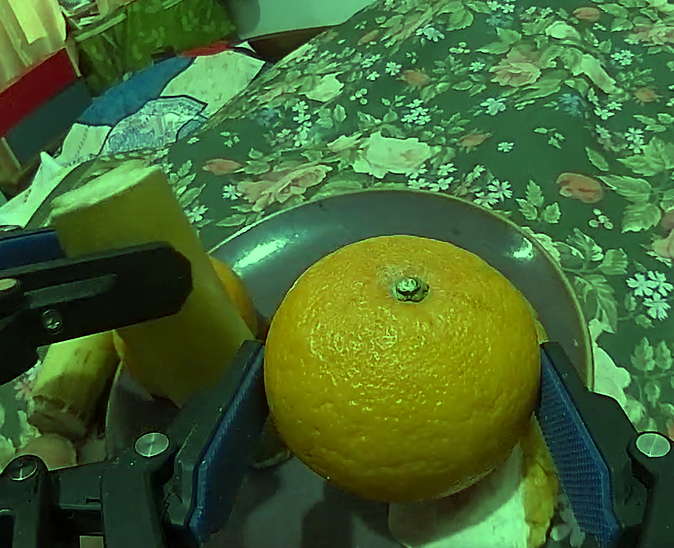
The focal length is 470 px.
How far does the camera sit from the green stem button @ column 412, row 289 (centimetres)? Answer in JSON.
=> {"answer_cm": 9.6}
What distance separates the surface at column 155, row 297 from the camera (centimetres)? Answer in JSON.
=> {"answer_cm": 11.1}
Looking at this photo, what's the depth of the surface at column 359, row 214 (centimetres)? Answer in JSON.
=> {"answer_cm": 23.1}
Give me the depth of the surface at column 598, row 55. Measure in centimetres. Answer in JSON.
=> {"answer_cm": 32.5}
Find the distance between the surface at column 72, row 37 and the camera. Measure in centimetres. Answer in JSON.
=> {"answer_cm": 136.4}
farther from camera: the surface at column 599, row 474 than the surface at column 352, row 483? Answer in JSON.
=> {"answer": false}
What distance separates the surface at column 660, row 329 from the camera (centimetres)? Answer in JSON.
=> {"answer_cm": 15.6}
